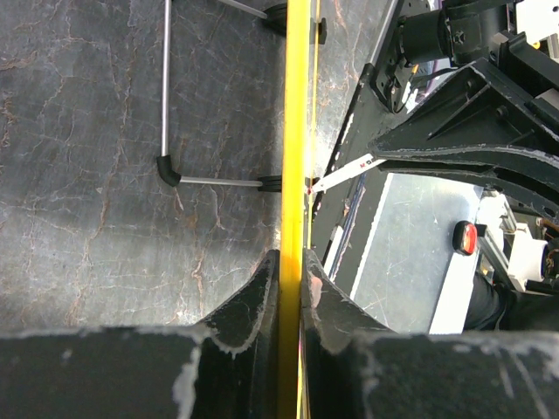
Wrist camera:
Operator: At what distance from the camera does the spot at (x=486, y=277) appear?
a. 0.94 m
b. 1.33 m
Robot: a.
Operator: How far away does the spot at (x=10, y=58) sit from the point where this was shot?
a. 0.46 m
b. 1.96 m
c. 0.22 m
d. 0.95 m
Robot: c.
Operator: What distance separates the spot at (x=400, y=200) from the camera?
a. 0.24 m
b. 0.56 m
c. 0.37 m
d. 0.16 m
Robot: b.
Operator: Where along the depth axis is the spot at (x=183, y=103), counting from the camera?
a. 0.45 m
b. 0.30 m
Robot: b.
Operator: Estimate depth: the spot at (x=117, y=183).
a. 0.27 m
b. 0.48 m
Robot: a.
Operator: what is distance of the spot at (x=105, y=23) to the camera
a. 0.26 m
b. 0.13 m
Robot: a.
